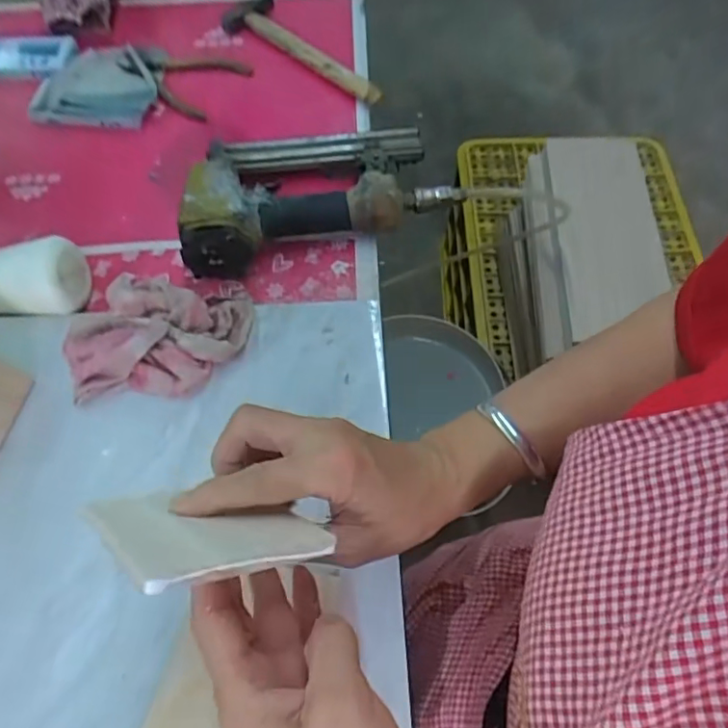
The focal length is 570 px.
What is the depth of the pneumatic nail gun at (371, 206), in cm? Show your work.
Edge pixels: (176, 226), (422, 147)
True size ≈ 24.2 cm
Apparent size = sqrt((422 - 176)^2 + (226 - 147)^2) = 258 px
Distance = focal length * true size / apparent size = 570 * 24.2 / 258 = 53.5 cm
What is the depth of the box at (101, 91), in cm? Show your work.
Edge pixels: (35, 92), (157, 97)
True size ≈ 13.8 cm
Apparent size = sqrt((157 - 35)^2 + (97 - 92)^2) = 122 px
Distance = focal length * true size / apparent size = 570 * 13.8 / 122 = 64.5 cm
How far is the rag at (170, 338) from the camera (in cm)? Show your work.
Edge pixels: (64, 340), (251, 329)
True size ≈ 15.1 cm
Apparent size = sqrt((251 - 64)^2 + (340 - 329)^2) = 187 px
Distance = focal length * true size / apparent size = 570 * 15.1 / 187 = 46.0 cm
